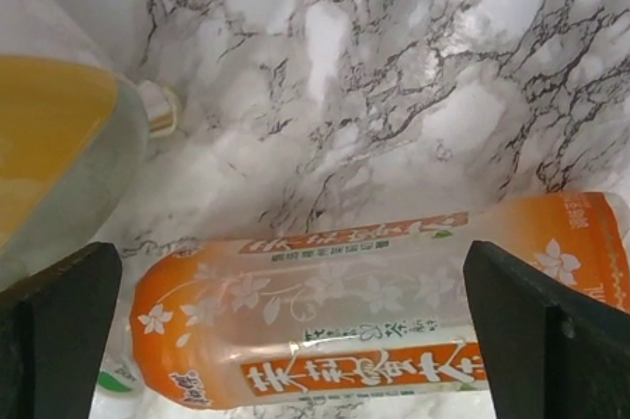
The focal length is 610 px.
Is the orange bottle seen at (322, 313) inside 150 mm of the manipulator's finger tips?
Yes.

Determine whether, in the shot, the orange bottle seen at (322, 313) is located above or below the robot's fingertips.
Below.

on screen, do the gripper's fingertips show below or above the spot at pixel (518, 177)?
Below.

